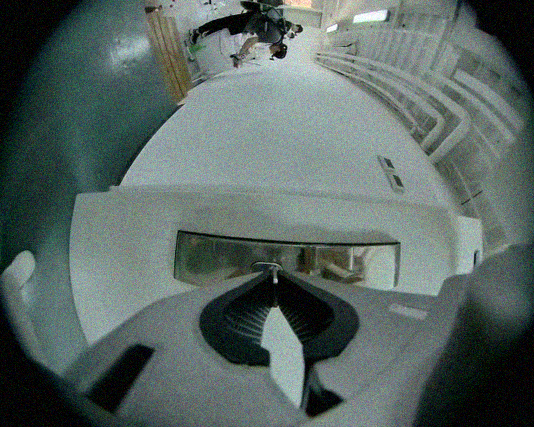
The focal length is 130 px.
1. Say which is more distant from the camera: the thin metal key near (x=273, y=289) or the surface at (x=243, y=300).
The thin metal key near (x=273, y=289)
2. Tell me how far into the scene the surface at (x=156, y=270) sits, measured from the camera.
About 12.7 cm
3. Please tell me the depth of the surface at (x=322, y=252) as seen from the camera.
About 13.2 cm
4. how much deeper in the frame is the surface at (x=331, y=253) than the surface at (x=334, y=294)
About 7.0 cm
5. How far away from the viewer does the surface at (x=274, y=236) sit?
About 14.0 cm
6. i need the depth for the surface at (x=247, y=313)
About 7.1 cm
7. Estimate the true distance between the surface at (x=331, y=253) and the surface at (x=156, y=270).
About 22.5 cm
